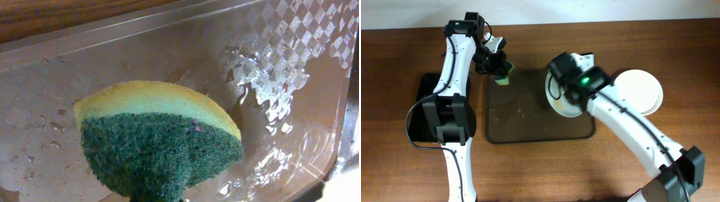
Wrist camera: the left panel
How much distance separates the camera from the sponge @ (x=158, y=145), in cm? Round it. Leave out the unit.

8

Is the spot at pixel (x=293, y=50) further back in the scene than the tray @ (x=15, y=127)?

Yes

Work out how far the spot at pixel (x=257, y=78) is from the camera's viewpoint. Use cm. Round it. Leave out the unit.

24

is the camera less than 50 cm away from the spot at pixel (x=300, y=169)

Yes

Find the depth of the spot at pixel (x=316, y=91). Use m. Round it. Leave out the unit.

0.30

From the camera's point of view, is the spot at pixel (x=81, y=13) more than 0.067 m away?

Yes

